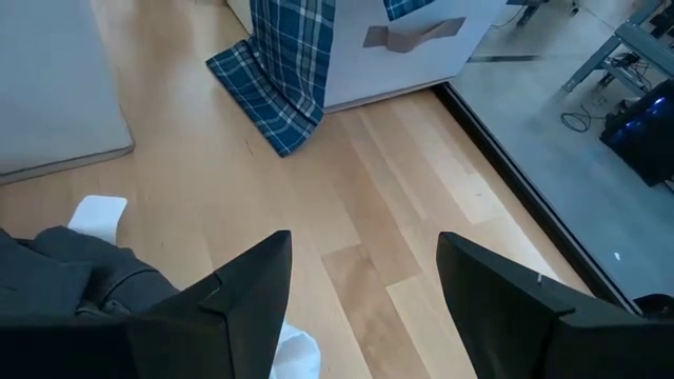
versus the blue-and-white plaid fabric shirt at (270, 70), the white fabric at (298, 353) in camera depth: closer
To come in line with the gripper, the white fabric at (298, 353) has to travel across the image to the right.
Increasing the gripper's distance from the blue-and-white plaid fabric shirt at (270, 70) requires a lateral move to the right.
